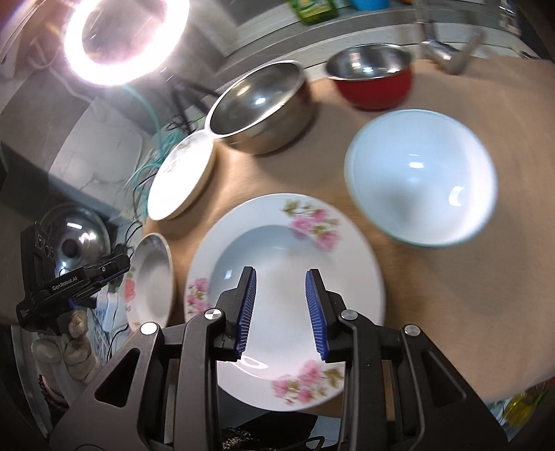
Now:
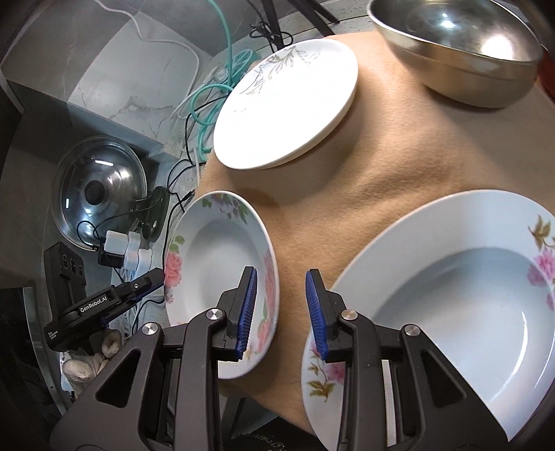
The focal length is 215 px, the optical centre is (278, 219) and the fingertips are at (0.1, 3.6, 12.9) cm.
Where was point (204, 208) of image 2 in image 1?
[145, 245]
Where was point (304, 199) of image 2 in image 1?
[190, 232]
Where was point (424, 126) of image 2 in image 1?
[242, 176]
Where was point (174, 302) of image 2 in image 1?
[132, 311]
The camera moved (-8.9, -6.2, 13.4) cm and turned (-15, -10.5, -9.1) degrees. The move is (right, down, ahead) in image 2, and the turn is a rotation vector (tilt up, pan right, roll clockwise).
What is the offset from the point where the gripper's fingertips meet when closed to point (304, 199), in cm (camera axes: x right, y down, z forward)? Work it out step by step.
In image 1: (190, 232)
Lens distortion: too large to triangulate
Depth by eye ≈ 17.3 cm
Right of the camera = (x - centre x) × depth / focal length = (304 - 278) × 17.3 / 215 = 2.1 cm
Down from the camera = (y - centre y) × depth / focal length = (199 - 219) × 17.3 / 215 = -1.6 cm
Offset = (right, down, depth) - fingertips = (2.1, -1.6, 17.3) - (0.1, 3.6, 12.9) = (2.0, -5.2, 4.4) cm
Between the fingers? no
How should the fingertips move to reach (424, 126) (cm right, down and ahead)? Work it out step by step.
In image 1: (242, 176)
Lens distortion: too large to triangulate
Depth by eye ≈ 12.0 cm
Right of the camera ≈ 10.7 cm
Down from the camera ≈ -6.9 cm
Offset = (right, down, depth) - fingertips = (10.7, -6.9, 12.0) - (0.1, 3.6, 12.9) = (10.6, -10.5, -0.9) cm
Between the fingers? no
